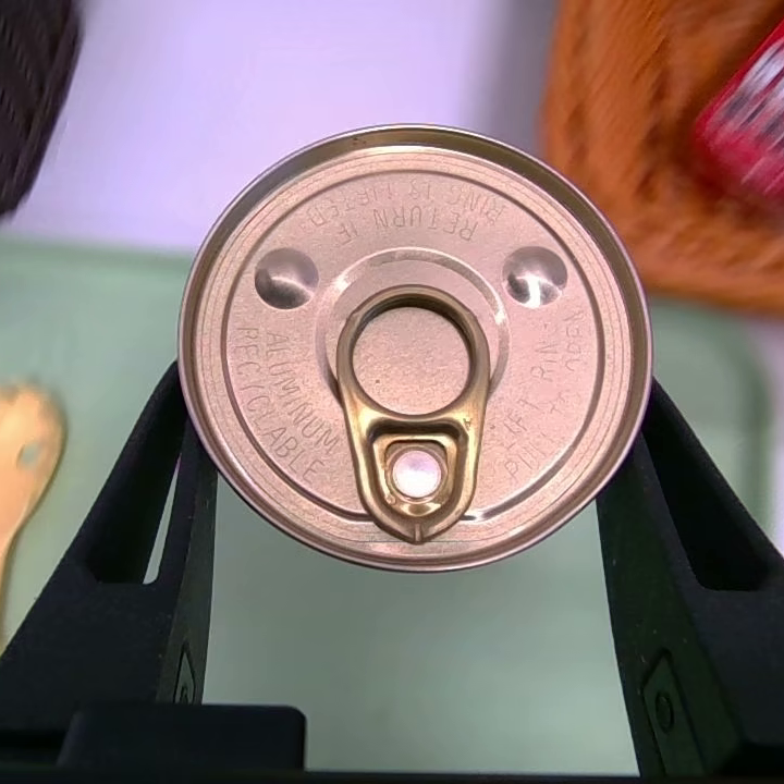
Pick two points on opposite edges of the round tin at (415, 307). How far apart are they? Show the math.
Actual size ≈ 7.3 cm
Edges: (415, 126), (415, 570)
Size in the image = 570 - 126 = 444 px
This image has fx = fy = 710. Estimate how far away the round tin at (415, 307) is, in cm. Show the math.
Depth = focal length × actual size / size in the image = 710 × 7.3 / 444 = 11.7 cm
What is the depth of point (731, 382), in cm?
26.0
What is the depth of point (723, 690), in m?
0.077
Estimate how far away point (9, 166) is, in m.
0.323
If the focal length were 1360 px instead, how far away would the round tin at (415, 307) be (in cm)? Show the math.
Depth = focal length × actual size / size in the image = 1360 × 7.3 / 444 = 22.4 cm
